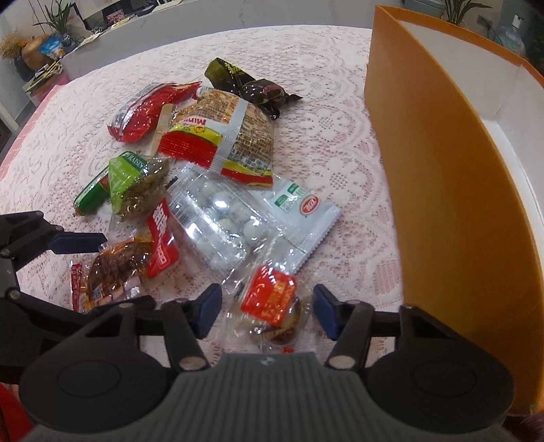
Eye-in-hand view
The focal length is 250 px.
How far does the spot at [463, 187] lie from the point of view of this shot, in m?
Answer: 0.087 m
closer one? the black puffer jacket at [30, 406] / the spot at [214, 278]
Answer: I can't answer that: there isn't a black puffer jacket in the photo.
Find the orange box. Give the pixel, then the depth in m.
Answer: [442, 190], 0.106 m
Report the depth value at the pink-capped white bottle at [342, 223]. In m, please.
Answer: I can't see the pink-capped white bottle here.
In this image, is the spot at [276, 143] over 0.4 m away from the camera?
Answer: no
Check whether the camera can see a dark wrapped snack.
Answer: yes
